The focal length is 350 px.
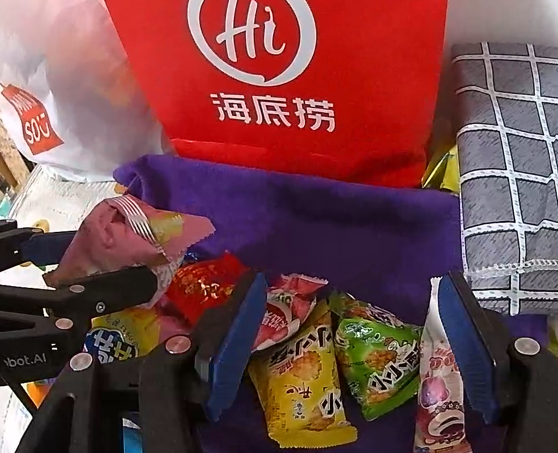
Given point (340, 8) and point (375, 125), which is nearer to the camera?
point (340, 8)

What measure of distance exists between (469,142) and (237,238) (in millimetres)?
196

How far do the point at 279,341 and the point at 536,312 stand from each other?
15.1 cm

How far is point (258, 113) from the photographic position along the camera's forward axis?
0.242 m

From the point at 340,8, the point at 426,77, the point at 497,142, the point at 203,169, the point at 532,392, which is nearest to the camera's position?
the point at 532,392

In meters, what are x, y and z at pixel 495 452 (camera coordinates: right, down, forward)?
(0.119, 0.145, 0.149)

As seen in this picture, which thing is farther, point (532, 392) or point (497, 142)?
point (497, 142)

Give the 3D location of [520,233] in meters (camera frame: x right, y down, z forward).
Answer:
(0.146, 0.008, 0.176)

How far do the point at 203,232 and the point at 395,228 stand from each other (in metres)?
0.142

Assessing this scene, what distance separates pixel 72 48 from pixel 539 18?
413 millimetres

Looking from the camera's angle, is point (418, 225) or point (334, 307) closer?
point (334, 307)

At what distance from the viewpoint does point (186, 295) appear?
0.226 m

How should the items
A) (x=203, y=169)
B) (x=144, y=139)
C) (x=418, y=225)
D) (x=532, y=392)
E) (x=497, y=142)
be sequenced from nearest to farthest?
(x=532, y=392) → (x=497, y=142) → (x=418, y=225) → (x=203, y=169) → (x=144, y=139)

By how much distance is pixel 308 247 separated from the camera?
26.8 centimetres

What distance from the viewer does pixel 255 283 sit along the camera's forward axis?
11.3 centimetres

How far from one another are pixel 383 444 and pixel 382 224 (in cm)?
15.9

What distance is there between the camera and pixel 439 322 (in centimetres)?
16.1

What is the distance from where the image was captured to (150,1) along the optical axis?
18.0cm

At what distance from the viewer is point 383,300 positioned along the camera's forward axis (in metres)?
0.233

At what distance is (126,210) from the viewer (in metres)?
0.172

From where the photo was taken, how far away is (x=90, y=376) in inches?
2.75

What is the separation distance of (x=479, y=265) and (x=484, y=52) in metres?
0.189

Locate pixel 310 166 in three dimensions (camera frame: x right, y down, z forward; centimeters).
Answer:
(2.5, -4.7, 27.0)
